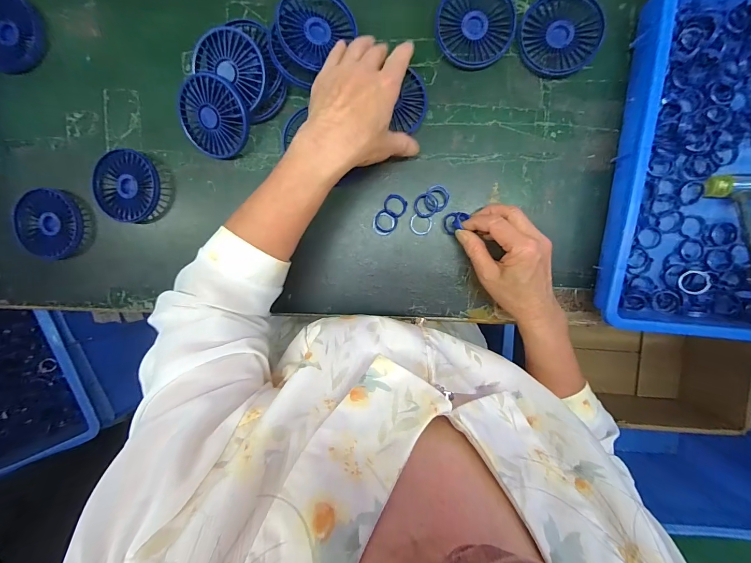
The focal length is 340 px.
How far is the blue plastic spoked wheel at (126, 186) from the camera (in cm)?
41.8
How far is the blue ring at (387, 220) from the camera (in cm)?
41.5
